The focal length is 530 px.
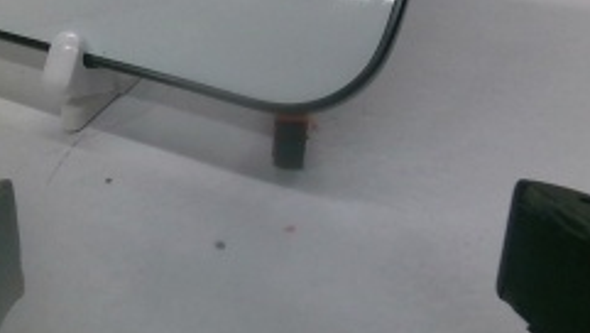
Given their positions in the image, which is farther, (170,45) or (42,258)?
(170,45)

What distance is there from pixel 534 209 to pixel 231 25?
0.358 ft

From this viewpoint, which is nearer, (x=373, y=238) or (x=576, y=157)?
(x=373, y=238)

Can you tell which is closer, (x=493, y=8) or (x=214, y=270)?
(x=214, y=270)

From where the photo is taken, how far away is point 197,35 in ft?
0.564

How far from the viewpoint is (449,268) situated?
6.59 inches

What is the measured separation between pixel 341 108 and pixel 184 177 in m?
0.071

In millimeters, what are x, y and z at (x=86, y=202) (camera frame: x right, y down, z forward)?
(-69, 12, 170)

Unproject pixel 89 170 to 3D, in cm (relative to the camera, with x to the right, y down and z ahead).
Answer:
(-7.3, 0.1, 18.0)

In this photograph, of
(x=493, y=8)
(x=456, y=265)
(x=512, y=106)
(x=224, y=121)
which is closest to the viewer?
(x=456, y=265)

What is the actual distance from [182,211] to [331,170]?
0.055 metres

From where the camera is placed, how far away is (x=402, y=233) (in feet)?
0.574

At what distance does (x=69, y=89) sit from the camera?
17.8 centimetres

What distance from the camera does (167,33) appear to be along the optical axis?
0.571 feet

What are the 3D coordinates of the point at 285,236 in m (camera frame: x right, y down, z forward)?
(-0.004, 0.022, 0.169)

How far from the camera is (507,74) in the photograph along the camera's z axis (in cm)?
24.3

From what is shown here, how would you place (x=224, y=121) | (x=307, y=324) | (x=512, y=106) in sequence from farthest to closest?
(x=512, y=106) > (x=224, y=121) > (x=307, y=324)

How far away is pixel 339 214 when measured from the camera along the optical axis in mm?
178

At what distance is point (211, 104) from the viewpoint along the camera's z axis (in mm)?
212

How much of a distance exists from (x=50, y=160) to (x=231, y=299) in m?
0.086

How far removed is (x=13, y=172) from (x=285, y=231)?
0.097 metres

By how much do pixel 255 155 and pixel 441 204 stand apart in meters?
0.065

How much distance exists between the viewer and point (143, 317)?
0.471ft
